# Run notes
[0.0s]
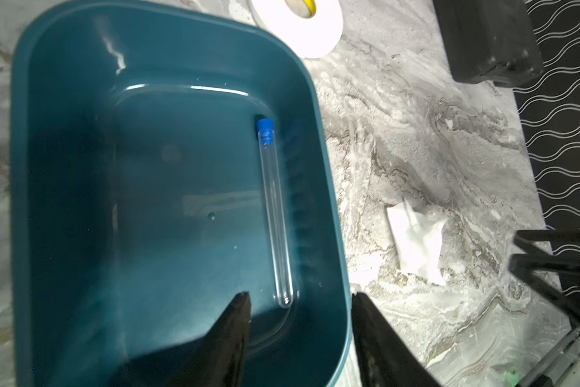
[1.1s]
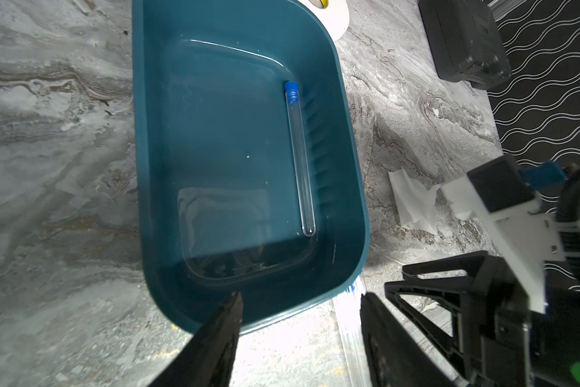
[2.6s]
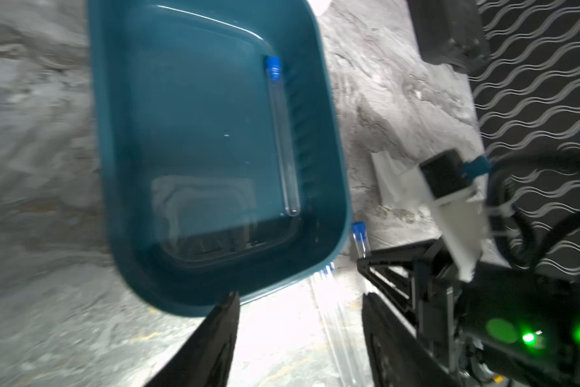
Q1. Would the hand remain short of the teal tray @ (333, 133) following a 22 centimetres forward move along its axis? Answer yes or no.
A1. No.

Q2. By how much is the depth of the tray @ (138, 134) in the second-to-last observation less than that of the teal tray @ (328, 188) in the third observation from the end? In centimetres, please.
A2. 4.4

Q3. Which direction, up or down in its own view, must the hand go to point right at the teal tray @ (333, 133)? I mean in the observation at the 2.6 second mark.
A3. up

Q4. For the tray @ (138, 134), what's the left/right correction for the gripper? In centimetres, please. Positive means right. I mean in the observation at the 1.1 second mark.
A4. -9.1

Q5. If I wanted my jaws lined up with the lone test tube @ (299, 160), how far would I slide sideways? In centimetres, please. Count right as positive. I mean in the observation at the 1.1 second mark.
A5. -0.3

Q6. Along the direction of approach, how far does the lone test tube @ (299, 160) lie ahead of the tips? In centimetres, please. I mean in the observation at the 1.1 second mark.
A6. 17.0

